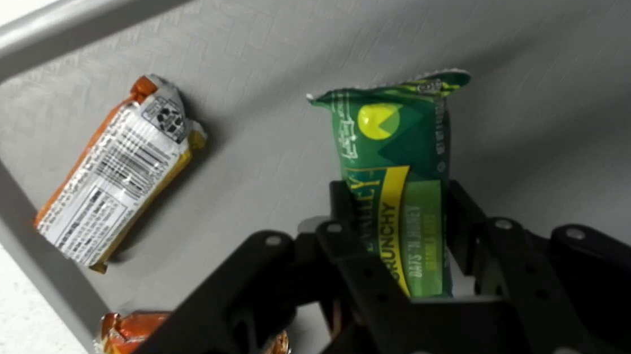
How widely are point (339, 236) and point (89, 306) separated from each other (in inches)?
8.91

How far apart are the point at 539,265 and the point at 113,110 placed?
18.9 cm

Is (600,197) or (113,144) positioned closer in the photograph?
(113,144)

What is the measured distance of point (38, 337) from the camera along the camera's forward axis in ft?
0.996

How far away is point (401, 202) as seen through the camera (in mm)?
154

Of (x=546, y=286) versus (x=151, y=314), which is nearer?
(x=546, y=286)

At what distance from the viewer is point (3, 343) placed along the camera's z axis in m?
0.309

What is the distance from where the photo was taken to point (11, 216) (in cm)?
24.2

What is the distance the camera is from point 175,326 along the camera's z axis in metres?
0.088

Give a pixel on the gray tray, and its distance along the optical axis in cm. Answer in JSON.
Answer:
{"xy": [254, 150], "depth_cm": 22.6}

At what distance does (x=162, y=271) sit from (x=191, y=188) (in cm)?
6.6

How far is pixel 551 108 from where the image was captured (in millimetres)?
206

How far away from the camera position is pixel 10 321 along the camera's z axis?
0.298 m

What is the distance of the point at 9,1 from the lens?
202 millimetres

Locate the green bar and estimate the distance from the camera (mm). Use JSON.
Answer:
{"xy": [395, 153], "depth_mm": 150}

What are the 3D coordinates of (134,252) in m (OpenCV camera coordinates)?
(-0.113, 0.047, 0.261)

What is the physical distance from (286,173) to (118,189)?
3.40 inches

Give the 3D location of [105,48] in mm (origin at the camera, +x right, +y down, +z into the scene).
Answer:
(-105, -65, 207)
